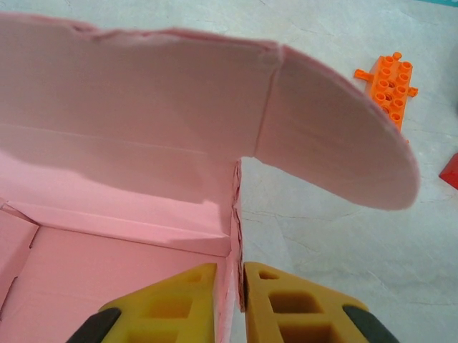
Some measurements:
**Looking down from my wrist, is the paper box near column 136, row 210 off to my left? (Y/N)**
Y

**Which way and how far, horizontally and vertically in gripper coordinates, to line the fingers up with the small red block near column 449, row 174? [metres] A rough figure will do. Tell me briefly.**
Move the gripper 0.18m right and 0.03m down.

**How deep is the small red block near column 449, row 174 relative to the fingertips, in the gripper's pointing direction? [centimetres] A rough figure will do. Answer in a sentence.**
In the gripper's forward direction, the gap from the tips to the small red block near column 449, row 174 measures 14cm.

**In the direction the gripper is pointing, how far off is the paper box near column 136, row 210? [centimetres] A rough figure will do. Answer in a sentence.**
The forward offset of the paper box near column 136, row 210 from the gripper's fingertips along the gripper's axis is 6cm.

